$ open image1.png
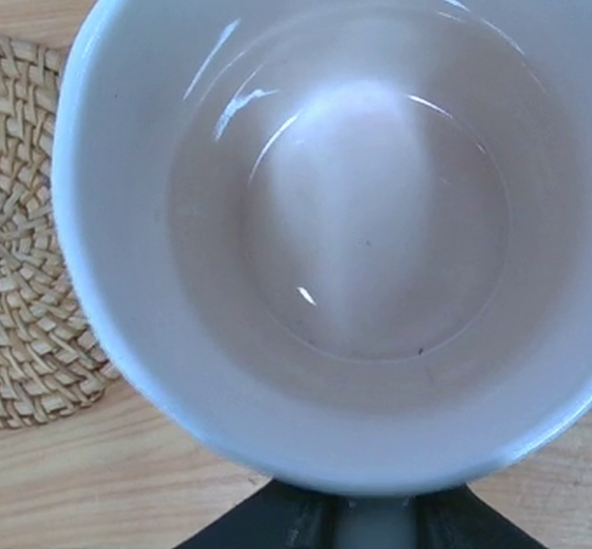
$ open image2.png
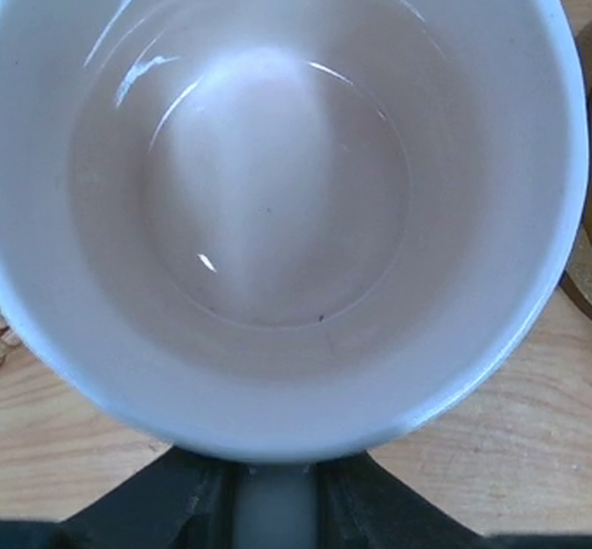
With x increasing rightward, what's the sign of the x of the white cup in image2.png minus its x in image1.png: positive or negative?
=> negative
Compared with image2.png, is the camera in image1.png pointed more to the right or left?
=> left
